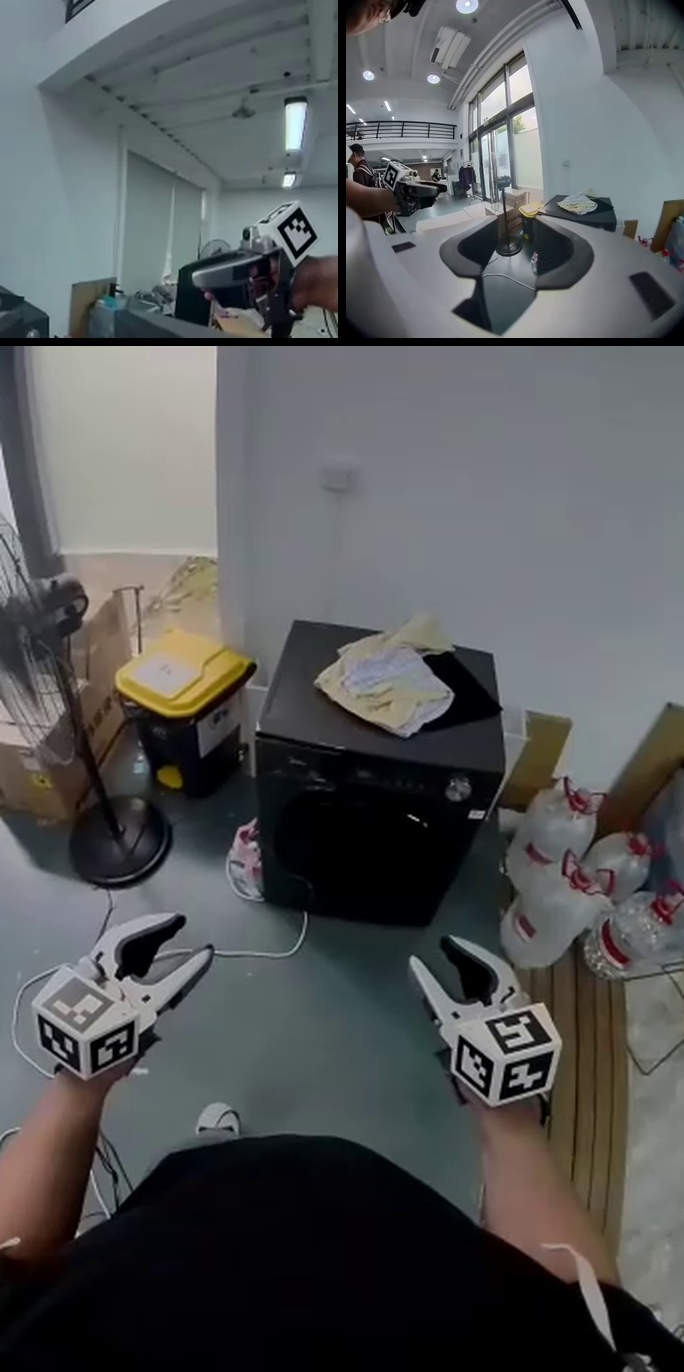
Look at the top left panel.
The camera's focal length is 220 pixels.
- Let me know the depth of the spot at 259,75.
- about 2.10 m
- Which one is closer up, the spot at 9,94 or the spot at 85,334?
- the spot at 9,94
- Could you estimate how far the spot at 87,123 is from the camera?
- about 2.07 m
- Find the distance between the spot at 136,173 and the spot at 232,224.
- about 3.27 m
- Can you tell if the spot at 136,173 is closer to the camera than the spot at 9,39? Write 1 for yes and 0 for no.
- 0
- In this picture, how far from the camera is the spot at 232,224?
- about 5.42 m
